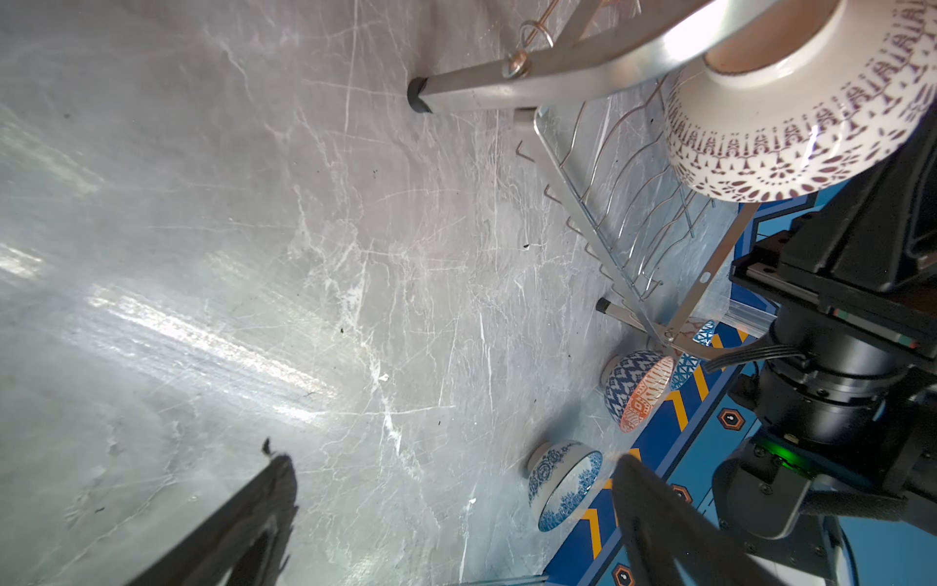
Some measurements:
State whether the gripper appears to the left or right of the dish rack at 636,214 in the photo.

left

Holding the gripper in place, would the blue-white floral bowl at 564,465 need a rightward shift to come in line with it?

no

With respect to the picture, does the dish rack at 636,214 head down or up to reach the blue-white floral bowl at 564,465?

down

